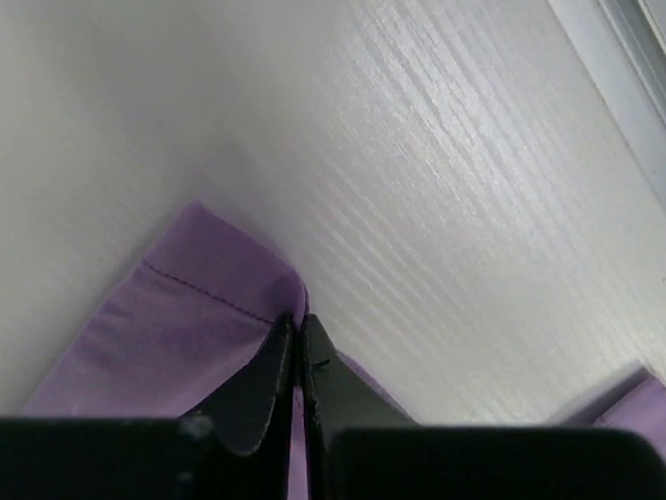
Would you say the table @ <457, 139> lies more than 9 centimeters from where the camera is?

Yep

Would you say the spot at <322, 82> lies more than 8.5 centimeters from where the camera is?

Yep

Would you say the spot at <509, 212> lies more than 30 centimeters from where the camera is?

Nope

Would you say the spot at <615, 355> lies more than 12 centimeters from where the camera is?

Yep

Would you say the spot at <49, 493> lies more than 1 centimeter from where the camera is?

Yep

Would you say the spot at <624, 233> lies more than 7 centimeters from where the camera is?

Yep

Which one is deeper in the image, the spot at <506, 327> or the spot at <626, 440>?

The spot at <506, 327>

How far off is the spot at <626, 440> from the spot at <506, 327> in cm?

12.5 centimeters

